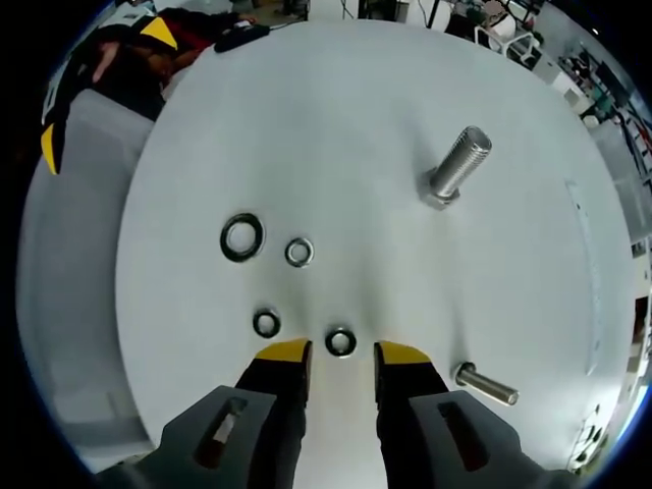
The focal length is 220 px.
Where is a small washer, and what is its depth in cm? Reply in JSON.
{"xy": [341, 341], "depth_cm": 12.4}
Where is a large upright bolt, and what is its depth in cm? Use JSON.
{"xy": [454, 165], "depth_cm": 10.5}
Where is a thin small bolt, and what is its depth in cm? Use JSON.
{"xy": [487, 384], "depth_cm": 8.2}
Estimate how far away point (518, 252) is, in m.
0.136
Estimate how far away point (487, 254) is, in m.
0.136
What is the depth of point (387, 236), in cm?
14.0
